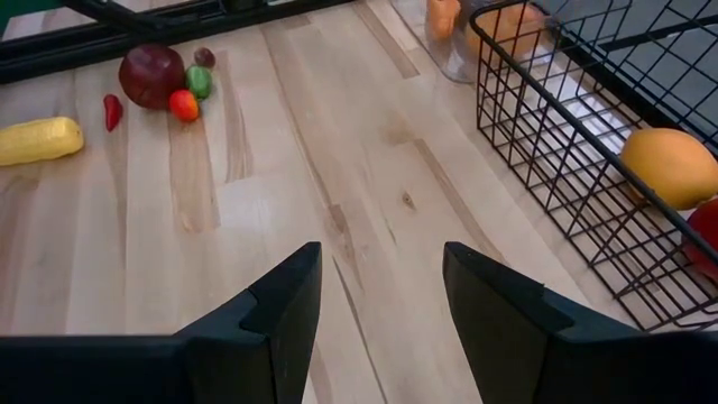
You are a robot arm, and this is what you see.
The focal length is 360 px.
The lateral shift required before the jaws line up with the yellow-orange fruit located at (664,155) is 24 centimeters to the right.
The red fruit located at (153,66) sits 41 centimeters from the gripper's fingertips.
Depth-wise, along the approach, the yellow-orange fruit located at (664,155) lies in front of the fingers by 19 centimeters.
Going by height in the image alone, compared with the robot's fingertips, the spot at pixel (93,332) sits lower.
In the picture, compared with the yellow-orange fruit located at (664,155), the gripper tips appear lower.
